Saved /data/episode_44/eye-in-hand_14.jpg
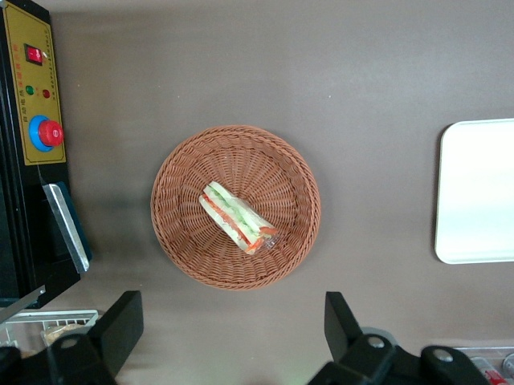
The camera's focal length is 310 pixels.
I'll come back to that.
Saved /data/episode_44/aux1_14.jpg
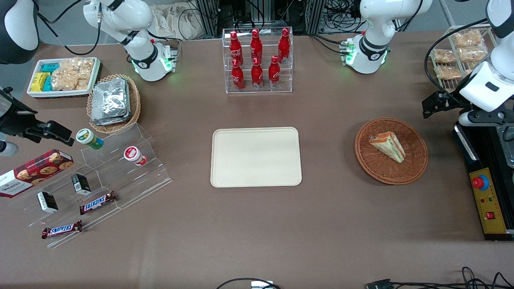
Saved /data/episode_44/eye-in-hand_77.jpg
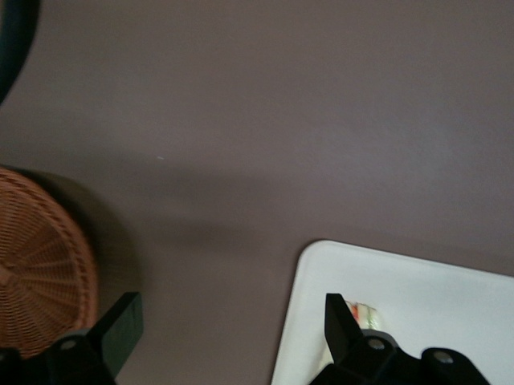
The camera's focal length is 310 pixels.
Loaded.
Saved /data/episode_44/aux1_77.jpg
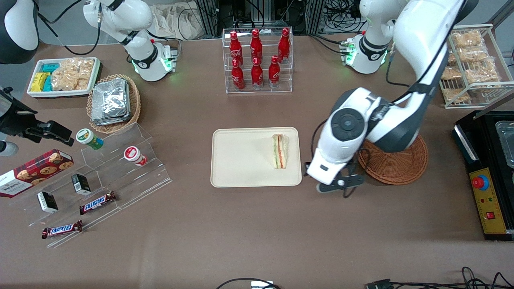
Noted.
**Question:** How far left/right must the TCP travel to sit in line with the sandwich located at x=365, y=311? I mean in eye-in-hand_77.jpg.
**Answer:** Right: 148 mm.

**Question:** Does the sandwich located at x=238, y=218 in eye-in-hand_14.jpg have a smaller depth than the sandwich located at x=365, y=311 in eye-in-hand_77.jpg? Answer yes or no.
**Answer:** No.

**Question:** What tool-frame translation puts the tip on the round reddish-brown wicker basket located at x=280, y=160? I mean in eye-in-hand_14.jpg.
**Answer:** Right: 52 mm, up: 50 mm, forward: 393 mm.

